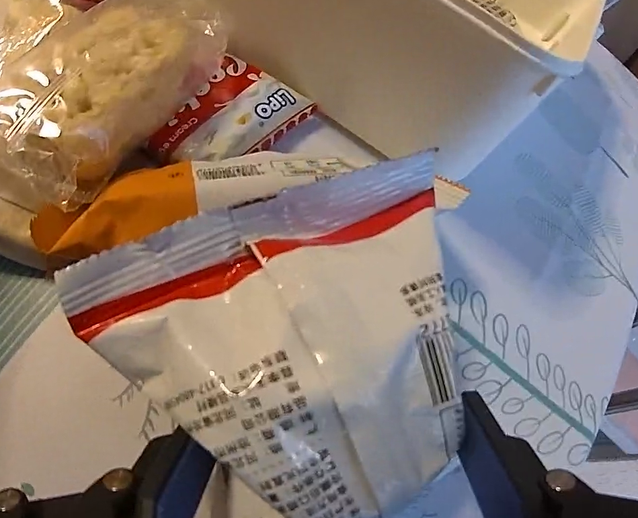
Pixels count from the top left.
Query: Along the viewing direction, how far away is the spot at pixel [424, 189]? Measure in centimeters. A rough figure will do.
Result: 11 centimeters
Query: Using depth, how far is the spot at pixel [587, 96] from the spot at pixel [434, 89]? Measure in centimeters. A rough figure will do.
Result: 22 centimeters
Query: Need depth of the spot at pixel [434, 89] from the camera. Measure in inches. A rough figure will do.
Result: 5 inches
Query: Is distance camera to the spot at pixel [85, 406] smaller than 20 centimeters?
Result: Yes
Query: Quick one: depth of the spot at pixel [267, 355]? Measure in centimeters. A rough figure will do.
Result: 8 centimeters
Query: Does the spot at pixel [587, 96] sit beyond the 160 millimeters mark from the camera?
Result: Yes
